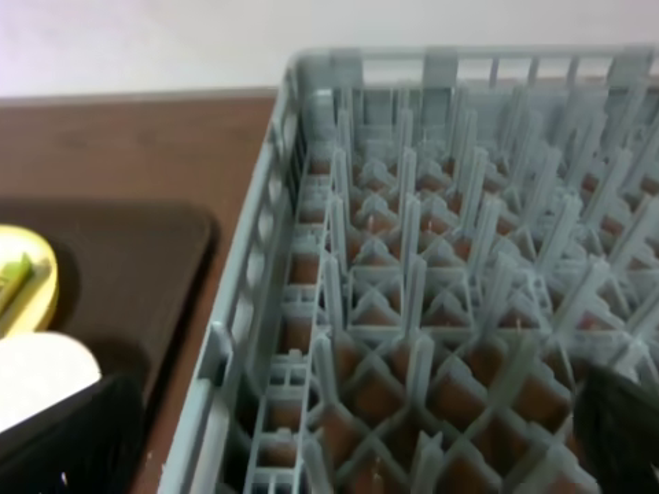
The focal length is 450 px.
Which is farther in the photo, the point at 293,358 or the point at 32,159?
the point at 32,159

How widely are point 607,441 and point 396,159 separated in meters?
0.392

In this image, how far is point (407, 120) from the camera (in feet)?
1.496

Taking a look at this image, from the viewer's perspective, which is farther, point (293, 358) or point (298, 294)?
point (298, 294)

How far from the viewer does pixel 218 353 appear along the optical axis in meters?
0.240

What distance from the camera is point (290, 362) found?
1.018 ft

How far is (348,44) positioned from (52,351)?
17.72 inches

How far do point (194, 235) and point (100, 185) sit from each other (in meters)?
0.142

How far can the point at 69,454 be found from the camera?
0.074 meters

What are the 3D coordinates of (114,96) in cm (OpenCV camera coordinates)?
(-28.6, -20.1, 60.5)

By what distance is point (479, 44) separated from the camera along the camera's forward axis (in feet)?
1.768

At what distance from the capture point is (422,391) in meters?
0.267

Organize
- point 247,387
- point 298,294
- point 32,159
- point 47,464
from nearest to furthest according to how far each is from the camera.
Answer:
point 47,464 → point 247,387 → point 298,294 → point 32,159

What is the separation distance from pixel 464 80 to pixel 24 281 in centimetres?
44.1

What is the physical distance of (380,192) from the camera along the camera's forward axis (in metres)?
0.412

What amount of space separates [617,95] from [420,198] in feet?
0.782

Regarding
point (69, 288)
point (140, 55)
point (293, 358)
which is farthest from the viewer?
point (140, 55)

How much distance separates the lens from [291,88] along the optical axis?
414 mm

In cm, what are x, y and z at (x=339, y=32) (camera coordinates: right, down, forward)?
(1.3, -25.9, 53.5)

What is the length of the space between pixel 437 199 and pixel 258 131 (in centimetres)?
24.0

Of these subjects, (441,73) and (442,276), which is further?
(441,73)

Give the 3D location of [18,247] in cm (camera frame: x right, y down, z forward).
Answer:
(-26.8, 0.1, 39.5)

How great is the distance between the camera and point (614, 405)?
0.081 metres
